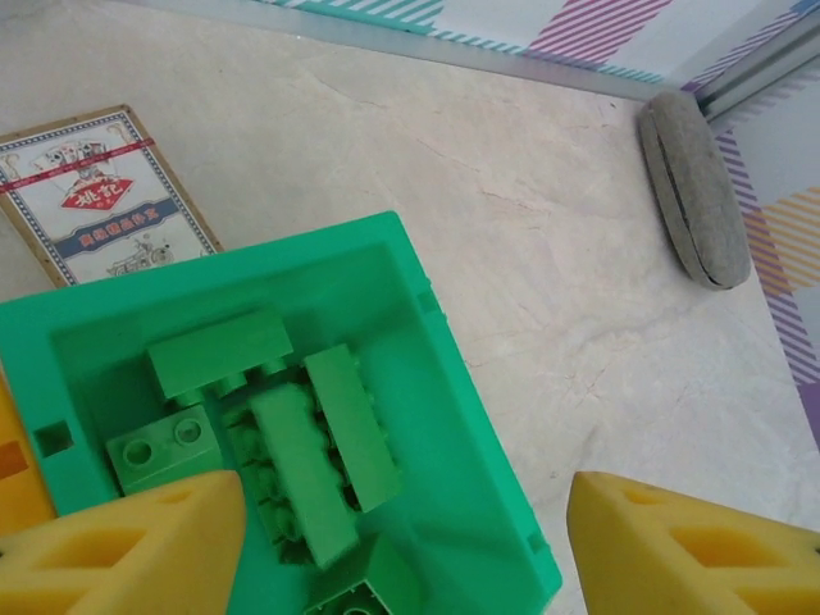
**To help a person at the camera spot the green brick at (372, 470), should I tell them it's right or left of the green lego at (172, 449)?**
right

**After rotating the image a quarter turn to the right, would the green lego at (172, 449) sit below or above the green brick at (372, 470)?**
above

